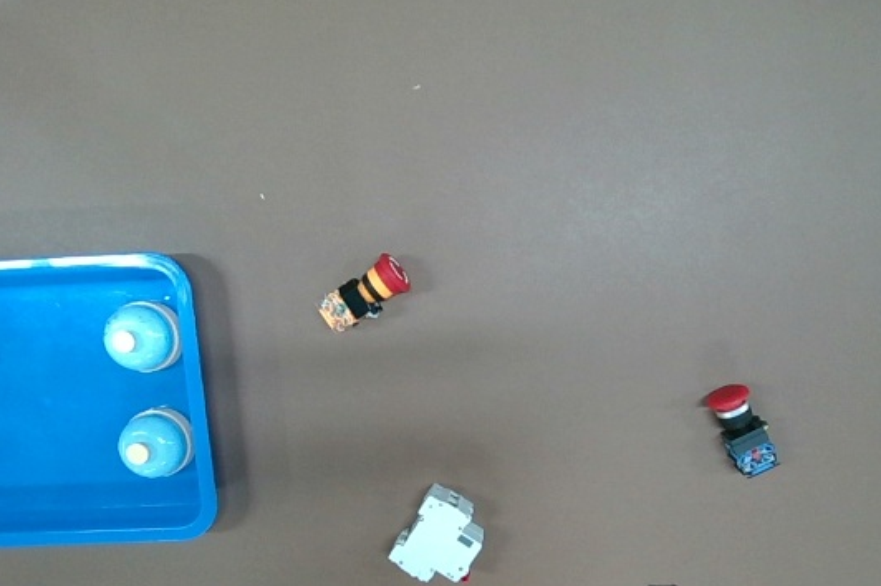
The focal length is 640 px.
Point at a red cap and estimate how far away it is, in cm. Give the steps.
Pixel: (388, 268)
Edge pixels: (380, 256), (404, 292)
Span in pixels = sqrt((404 - 380)^2 + (292 - 256)^2) = 43 px
Physical span ≈ 3.6 cm
Distance from the camera = focal length * physical span / span in pixels = 640 * 3.6 / 43 = 53.6 cm
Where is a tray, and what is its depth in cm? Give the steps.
Pixel: (50, 401)
Edge pixels: (83, 257), (92, 541)
Span in pixels = sqrt((92 - 83)^2 + (541 - 257)^2) = 284 px
Physical span ≈ 26.1 cm
Distance from the camera = focal length * physical span / span in pixels = 640 * 26.1 / 284 = 58.8 cm
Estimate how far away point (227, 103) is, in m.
0.557
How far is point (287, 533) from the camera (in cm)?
61.9
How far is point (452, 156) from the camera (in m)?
0.558
